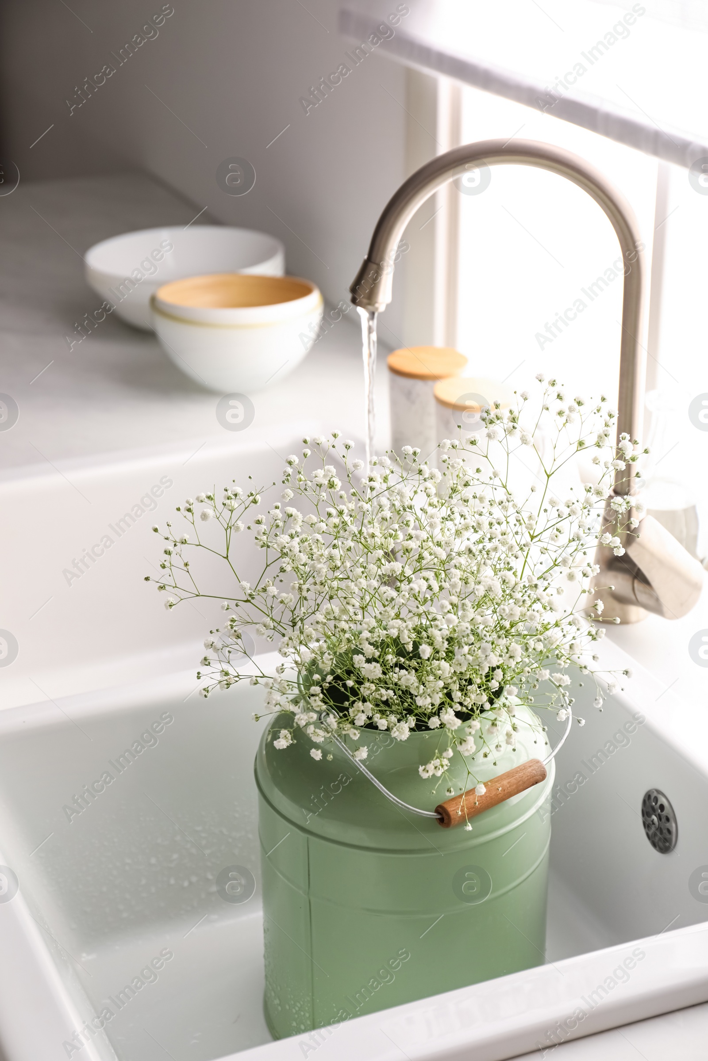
Operator: Which of the green metal bucket at <393, 879> and the white ceramic bowl at <173, 261> is at the front, depth-wise?
[1] the white ceramic bowl
[2] the green metal bucket
Robot: [2] the green metal bucket
Operator: Which of the bowl with wooden rim at <236, 328> and the curved faucet spout at <544, 159> is at the front, depth-wise?
[1] the bowl with wooden rim
[2] the curved faucet spout
Robot: [2] the curved faucet spout
Operator: Which of the spot at <536, 69> and the bouquet of gypsophila at <419, 581> is at the front, depth-wise?
[1] the bouquet of gypsophila at <419, 581>
[2] the spot at <536, 69>
Robot: [1] the bouquet of gypsophila at <419, 581>
Operator: Which of the jar with wooden lid at <418, 394> and the spot at <482, 765> is at the front, depth-wise?
[1] the spot at <482, 765>
[2] the jar with wooden lid at <418, 394>
Robot: [1] the spot at <482, 765>
Operator: Which of the spot at <184, 621> and the spot at <579, 768> is at the front, depth-wise?
[1] the spot at <579, 768>
[2] the spot at <184, 621>
Robot: [1] the spot at <579, 768>
